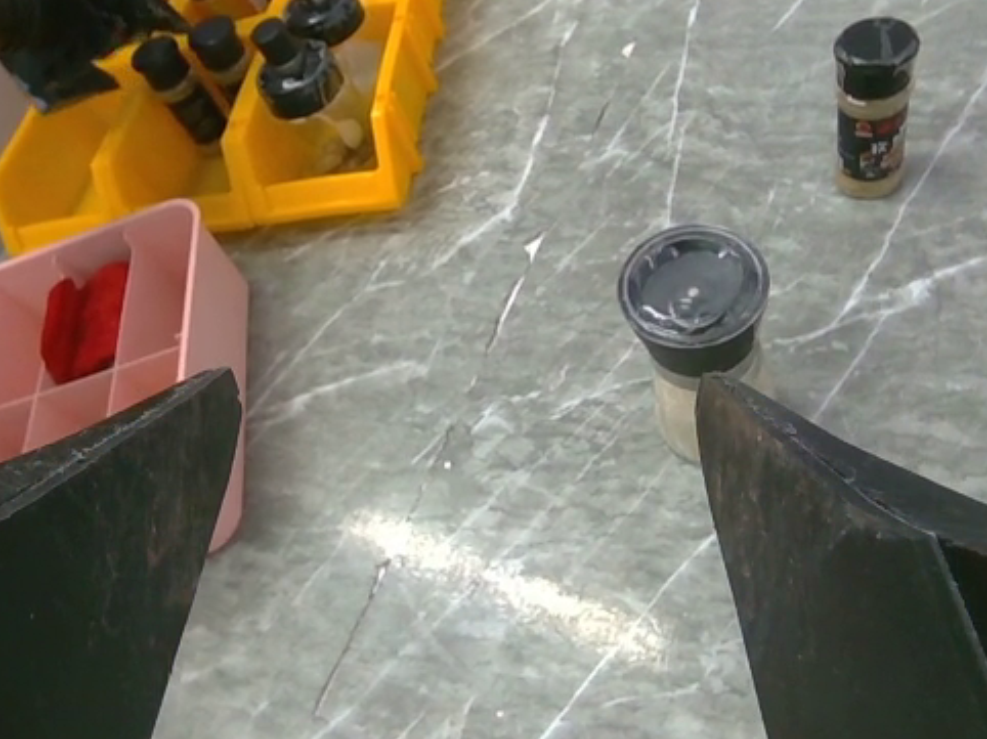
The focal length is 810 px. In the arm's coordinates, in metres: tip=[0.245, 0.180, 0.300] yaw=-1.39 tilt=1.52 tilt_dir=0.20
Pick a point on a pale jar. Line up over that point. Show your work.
Pale jar: pixel (695, 338)
Going straight down, the gripper lands at: (686, 691)
Error right in the picture ≈ 0.036 m
Error up in the picture ≈ 0.105 m
Picture right, in the arm's axes = (cos(yaw), sin(yaw)) = (cos(-1.39), sin(-1.39)) = (0.180, -0.984)
Picture up, in the arm's axes = (-sin(yaw), cos(yaw)) = (0.984, 0.180)
Move = error right * picture right + error up * picture up = 0.036 * (0.180, -0.984) + 0.105 * (0.984, 0.180) = (0.110, -0.017) m
New position = tip + move = (0.245, 0.180) + (0.110, -0.017) = (0.355, 0.163) m
Length of the move = sqrt(0.110^2 + (-0.017)^2) = 0.111 m
Lined up before moving (within 0.02 m)? 0.111 >= 0.02, so no
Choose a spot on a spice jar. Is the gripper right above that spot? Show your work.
Spice jar: pixel (875, 103)
Going straight down, the gripper lands at: (686, 691)
Error right in the picture ≈ 0.147 m
Error up in the picture ≈ 0.267 m
Picture right, in the arm's axes = (cos(yaw), sin(yaw)) = (cos(-1.39), sin(-1.39)) = (0.180, -0.984)
Picture up, in the arm's axes = (-sin(yaw), cos(yaw)) = (0.984, 0.180)
Move = error right * picture right + error up * picture up = 0.147 * (0.180, -0.984) + 0.267 * (0.984, 0.180) = (0.289, -0.097) m
New position = tip + move = (0.245, 0.180) + (0.289, -0.097) = (0.534, 0.083) m
Length of the move = sqrt(0.289^2 + (-0.097)^2) = 0.305 m
Lined up (within 0.02 m)? 0.305 >= 0.02, so no
